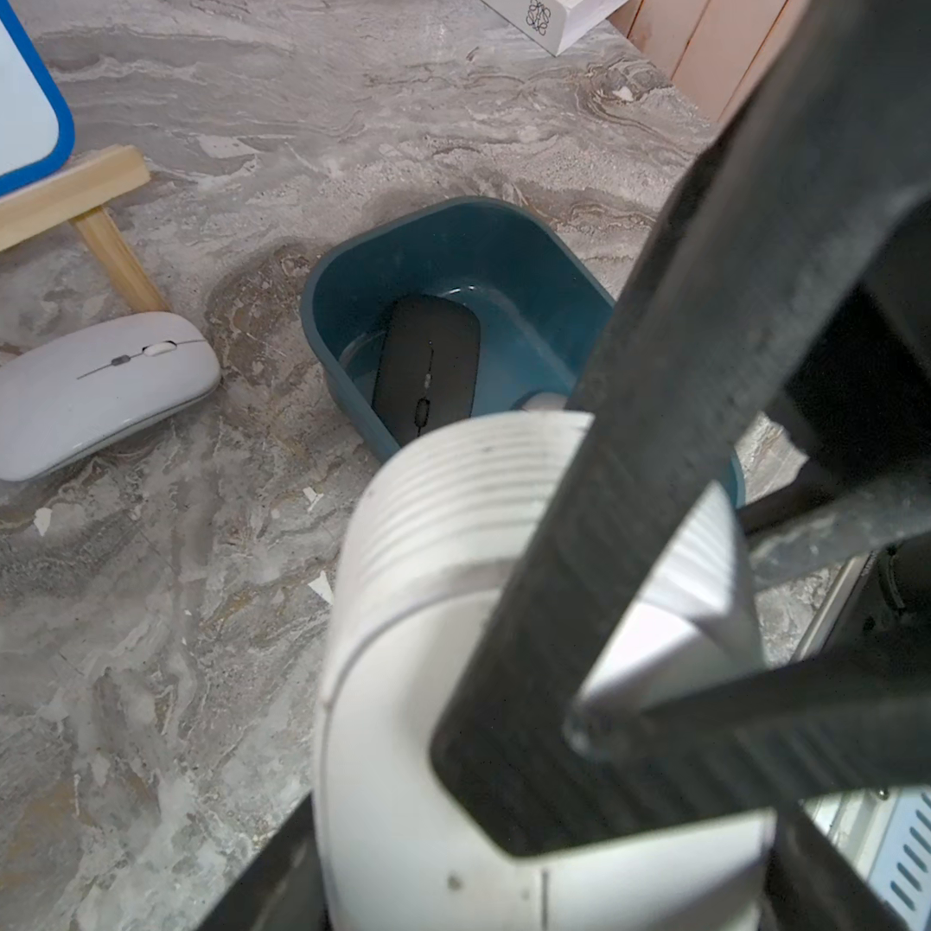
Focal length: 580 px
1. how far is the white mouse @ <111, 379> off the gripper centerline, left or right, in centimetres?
Maybe 20.9cm left.
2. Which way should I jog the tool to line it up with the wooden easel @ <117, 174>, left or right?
I'm going with left.
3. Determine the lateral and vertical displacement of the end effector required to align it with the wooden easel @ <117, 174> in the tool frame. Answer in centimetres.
Move 18.8cm left and 7.6cm up.
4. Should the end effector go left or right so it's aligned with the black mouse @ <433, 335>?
left
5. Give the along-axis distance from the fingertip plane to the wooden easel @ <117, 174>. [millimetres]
Around 219mm to go.
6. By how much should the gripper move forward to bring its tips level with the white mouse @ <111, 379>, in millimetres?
About 204mm, forward only.
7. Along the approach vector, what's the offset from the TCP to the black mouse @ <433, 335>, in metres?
0.279m along the approach axis.
